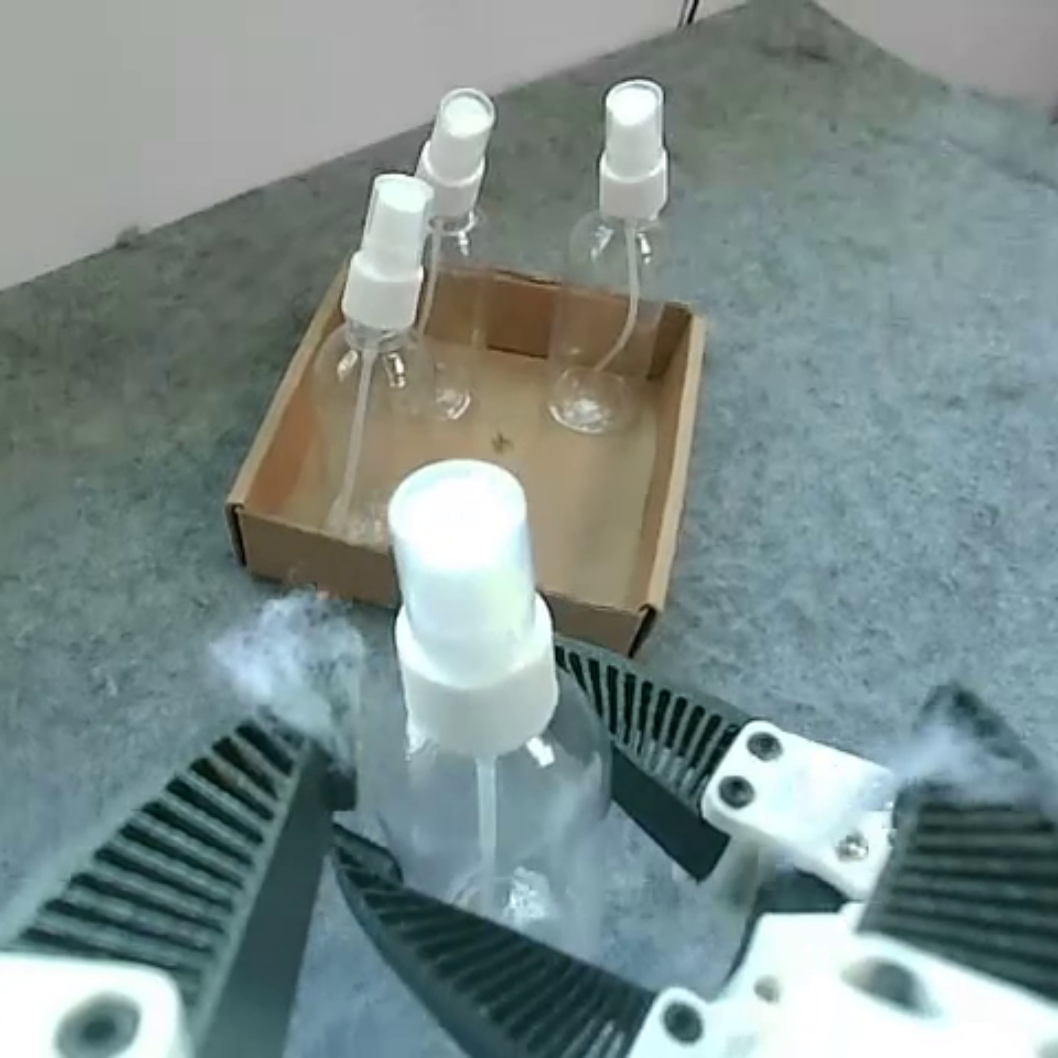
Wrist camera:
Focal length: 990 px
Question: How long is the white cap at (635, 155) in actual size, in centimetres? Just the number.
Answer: 4.4

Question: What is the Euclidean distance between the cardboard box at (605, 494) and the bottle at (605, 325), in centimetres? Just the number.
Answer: 6.9

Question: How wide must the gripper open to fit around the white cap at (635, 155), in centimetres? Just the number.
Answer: 1.9

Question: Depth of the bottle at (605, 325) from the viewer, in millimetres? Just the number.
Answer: 401

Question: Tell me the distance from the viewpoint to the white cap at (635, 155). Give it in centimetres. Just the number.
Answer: 32.3

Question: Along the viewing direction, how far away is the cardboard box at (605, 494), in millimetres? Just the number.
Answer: 406

